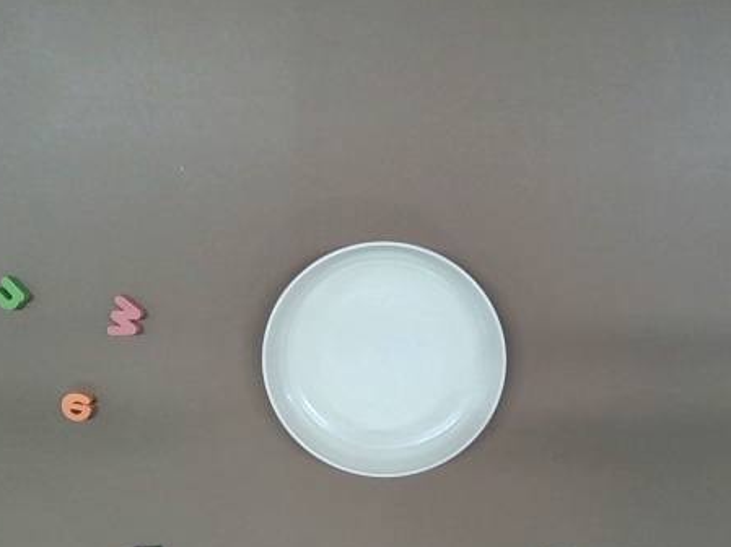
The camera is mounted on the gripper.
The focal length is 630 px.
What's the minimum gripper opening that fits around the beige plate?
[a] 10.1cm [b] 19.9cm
b

